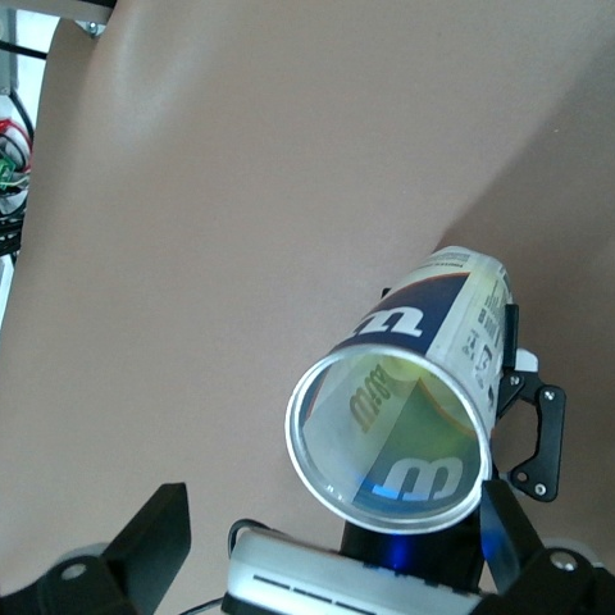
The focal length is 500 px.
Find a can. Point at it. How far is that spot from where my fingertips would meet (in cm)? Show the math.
Where the fingertips would meet: pixel (335, 490), depth ≈ 16.4 cm
Can: pixel (392, 415), depth ≈ 21.6 cm
Ahead = object depth - fingertip depth = 21.6 - 16.4 = 5.2 cm
Right of the fingertips ≈ 2.1 cm
Down from the fingertips ≈ -1.4 cm
Straight-line distance = sqrt(ahead^2 + right^2 + down^2) = sqrt(5.2^2 + 2.1^2 + (-1.4)^2) = 5.8 cm
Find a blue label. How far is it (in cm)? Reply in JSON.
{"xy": [409, 317], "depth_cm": 18.9}
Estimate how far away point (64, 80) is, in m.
0.403
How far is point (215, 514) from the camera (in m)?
0.541
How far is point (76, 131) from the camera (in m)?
0.421
